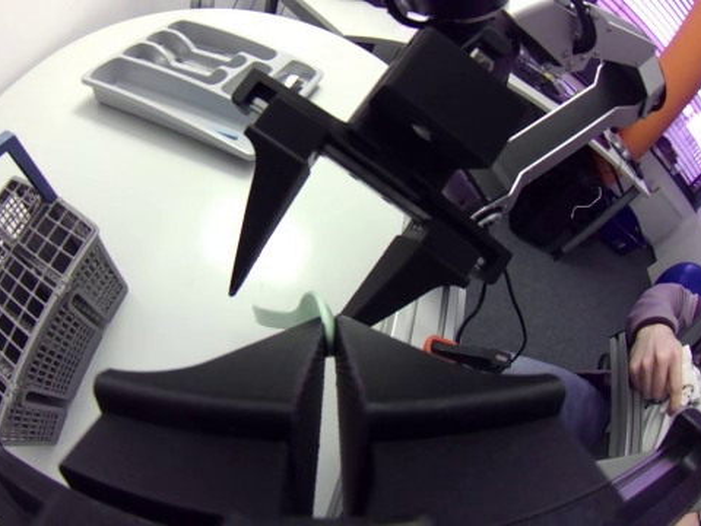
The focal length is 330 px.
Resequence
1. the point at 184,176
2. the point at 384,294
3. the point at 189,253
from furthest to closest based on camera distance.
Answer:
the point at 184,176
the point at 189,253
the point at 384,294

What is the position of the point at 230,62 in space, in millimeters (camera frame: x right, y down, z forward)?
(-219, -368, 498)

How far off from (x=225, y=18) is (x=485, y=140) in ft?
2.873

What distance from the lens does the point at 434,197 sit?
0.142m

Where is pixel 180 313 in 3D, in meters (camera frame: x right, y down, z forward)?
(-0.179, 0.056, 0.316)

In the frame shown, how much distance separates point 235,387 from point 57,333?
0.273 metres

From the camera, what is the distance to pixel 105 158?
361 millimetres

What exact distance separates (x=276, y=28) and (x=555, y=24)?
0.767 metres

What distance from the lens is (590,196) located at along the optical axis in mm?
1278

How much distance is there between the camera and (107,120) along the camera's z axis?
1.275 ft

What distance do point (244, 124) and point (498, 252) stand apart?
433mm

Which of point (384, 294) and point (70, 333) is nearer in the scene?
point (384, 294)

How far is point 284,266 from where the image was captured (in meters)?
0.382

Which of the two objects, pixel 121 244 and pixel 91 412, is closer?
pixel 91 412

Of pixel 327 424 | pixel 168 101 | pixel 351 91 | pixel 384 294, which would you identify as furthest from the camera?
pixel 351 91

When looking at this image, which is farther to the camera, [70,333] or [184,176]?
[184,176]

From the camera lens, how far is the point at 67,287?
0.186 meters

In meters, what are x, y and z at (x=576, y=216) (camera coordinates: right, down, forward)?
(1.180, -0.213, 1.424)

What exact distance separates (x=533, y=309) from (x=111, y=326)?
5.097ft

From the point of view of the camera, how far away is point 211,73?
46.1cm

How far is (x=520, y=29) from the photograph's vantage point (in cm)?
12.5

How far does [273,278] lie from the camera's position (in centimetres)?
37.1

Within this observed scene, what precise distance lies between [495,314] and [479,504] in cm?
137.7
